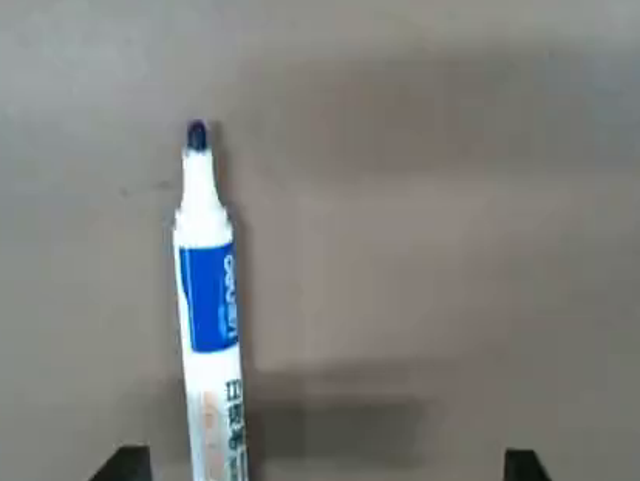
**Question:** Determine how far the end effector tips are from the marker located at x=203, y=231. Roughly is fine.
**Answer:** The gap between the jaw tips and the marker located at x=203, y=231 is about 3 inches.

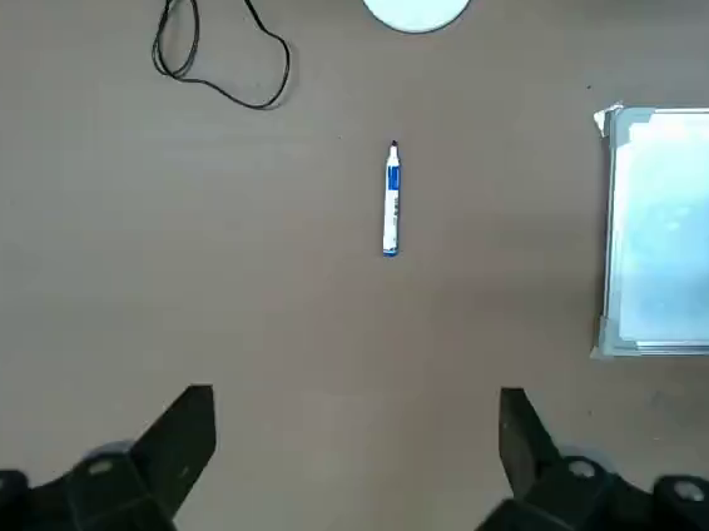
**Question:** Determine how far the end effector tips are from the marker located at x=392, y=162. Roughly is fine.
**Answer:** The gap between the jaw tips and the marker located at x=392, y=162 is about 18 inches.

